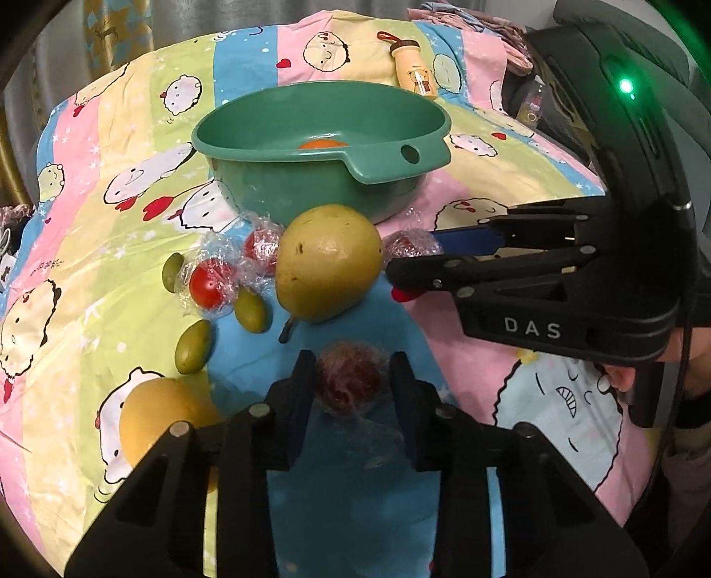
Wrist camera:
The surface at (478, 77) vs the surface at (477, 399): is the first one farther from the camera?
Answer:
Yes.
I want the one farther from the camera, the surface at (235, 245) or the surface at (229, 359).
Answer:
Checking the surface at (235, 245) against the surface at (229, 359), the farther from the camera turns out to be the surface at (235, 245).
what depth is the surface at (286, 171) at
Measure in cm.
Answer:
The distance between the lens and the surface at (286, 171) is 13.5 cm.
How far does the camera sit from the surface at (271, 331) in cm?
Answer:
The image puts the surface at (271, 331) at a depth of 14.6 cm.
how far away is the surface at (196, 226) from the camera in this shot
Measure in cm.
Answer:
Relative to the camera, the surface at (196, 226) sits at a depth of 20.3 cm.
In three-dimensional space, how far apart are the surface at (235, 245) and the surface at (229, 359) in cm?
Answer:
The distance of the surface at (235, 245) from the surface at (229, 359) is about 7.3 cm.
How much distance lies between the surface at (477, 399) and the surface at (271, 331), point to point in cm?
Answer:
The distance of the surface at (477, 399) from the surface at (271, 331) is about 11.6 cm.
